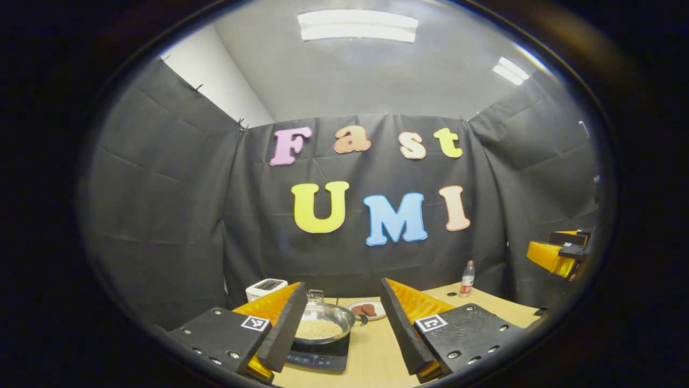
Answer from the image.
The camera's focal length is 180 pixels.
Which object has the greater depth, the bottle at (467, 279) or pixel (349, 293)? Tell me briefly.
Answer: I'd go with pixel (349, 293).
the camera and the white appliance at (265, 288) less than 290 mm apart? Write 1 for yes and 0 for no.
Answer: 0
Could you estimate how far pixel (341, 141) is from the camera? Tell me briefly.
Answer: Close to 1185 mm.
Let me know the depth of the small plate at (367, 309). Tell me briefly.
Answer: Close to 658 mm.
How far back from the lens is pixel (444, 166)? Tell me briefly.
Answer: Depth: 1080 mm.
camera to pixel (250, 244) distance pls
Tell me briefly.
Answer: Roughly 954 mm from the viewpoint.
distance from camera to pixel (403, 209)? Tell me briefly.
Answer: Estimated at 1004 mm.
